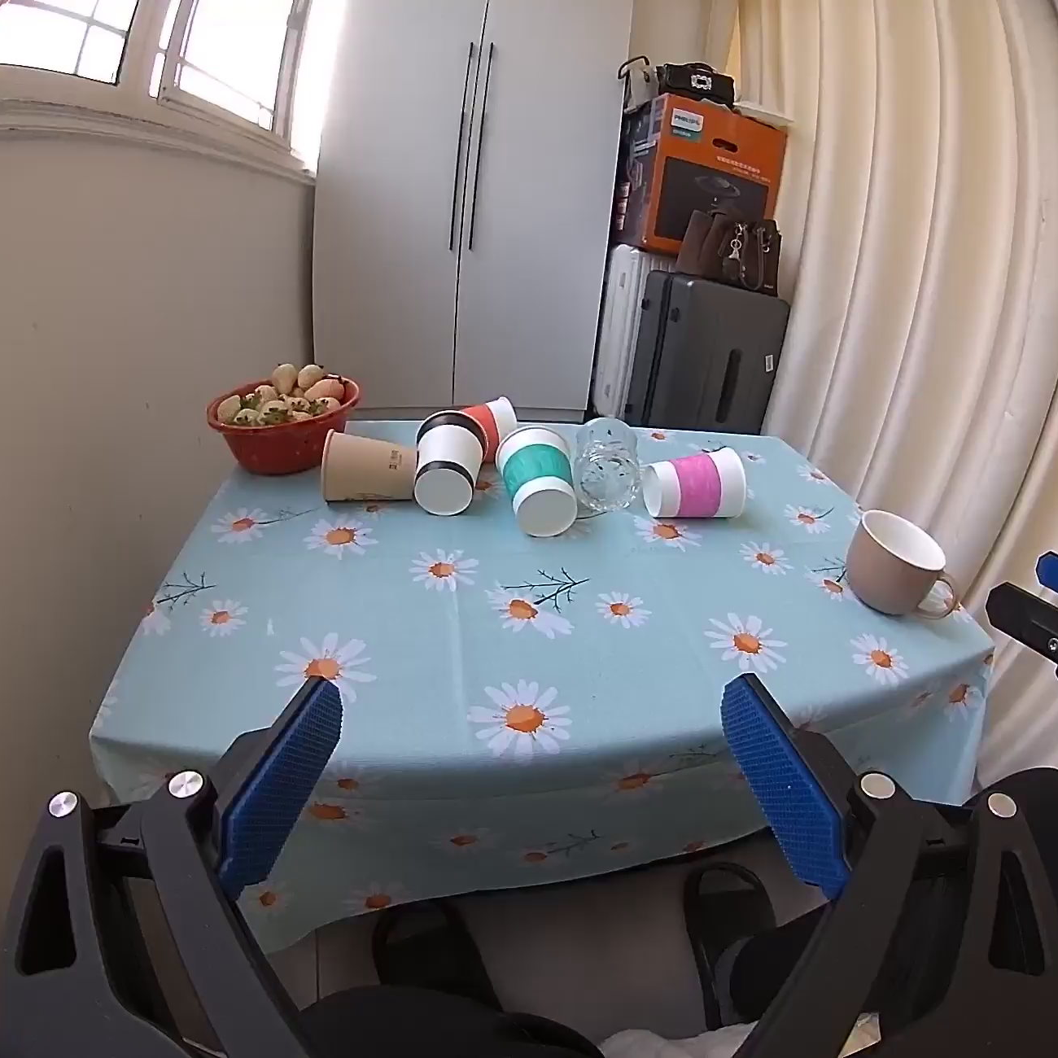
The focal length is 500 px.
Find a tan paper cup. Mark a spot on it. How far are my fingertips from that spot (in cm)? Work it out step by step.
Where the fingertips would meet: at (533, 676), depth ≈ 13.1 cm
Tan paper cup: at (358, 468), depth ≈ 44.2 cm
Forward = object depth − fingertip depth = 44.2 − 13.1 = 31.1 cm
Right of the fingertips ≈ -16.3 cm
Down from the fingertips ≈ -10.5 cm
Total distance = √(forward² + right² + down²) = √(31.1² + (-16.3)² + (-10.5)²) = 36.6 cm
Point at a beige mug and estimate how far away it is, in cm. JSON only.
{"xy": [896, 560], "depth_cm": 36.1}
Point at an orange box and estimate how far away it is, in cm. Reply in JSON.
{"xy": [692, 155], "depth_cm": 112.1}
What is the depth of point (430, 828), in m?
0.298
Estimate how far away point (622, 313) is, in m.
1.549
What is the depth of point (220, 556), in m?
0.382
